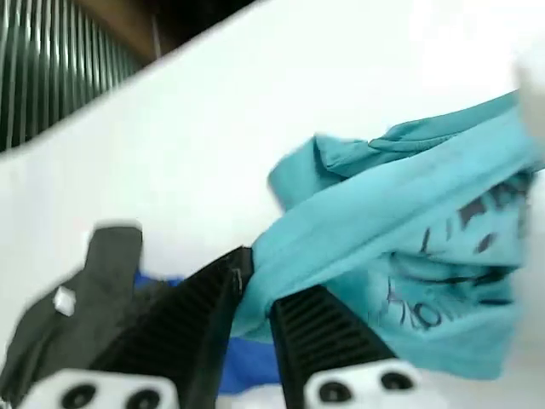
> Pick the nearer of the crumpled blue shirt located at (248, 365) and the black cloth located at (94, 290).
crumpled blue shirt
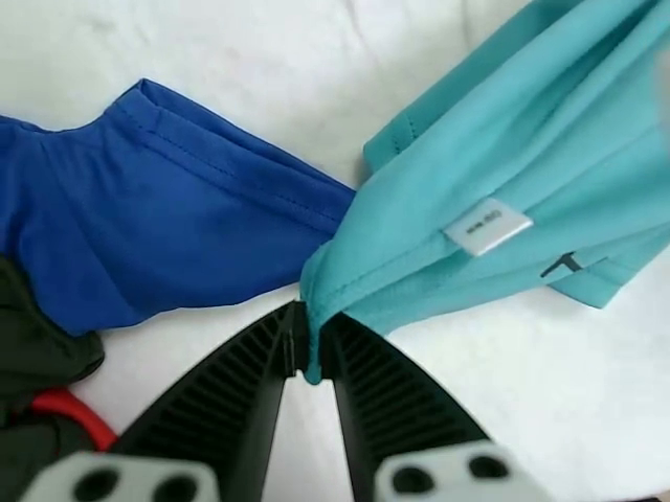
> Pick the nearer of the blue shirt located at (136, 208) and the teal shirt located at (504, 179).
teal shirt
